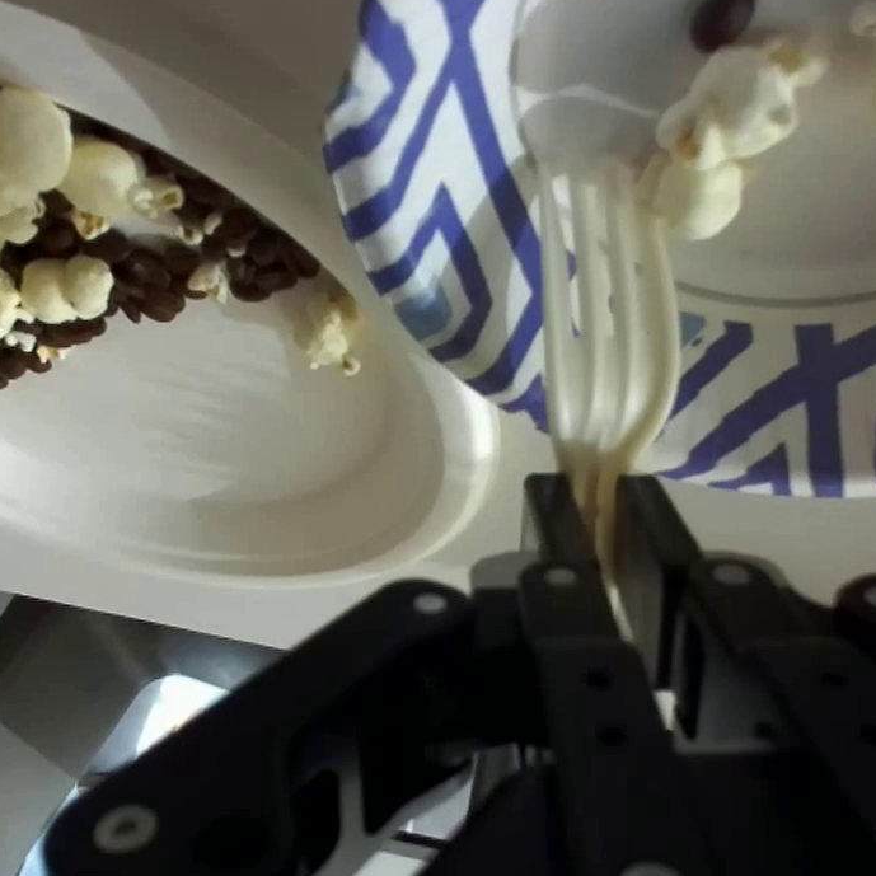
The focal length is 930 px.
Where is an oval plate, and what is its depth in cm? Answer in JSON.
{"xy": [155, 473], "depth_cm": 31.4}
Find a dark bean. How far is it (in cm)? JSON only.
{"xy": [722, 14], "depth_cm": 14.6}
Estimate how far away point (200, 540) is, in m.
0.33
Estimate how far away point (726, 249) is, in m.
0.18
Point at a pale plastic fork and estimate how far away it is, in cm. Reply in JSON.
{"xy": [609, 332], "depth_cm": 16.9}
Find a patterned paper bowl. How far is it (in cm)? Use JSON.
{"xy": [457, 219], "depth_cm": 16.3}
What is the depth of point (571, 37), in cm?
15.6
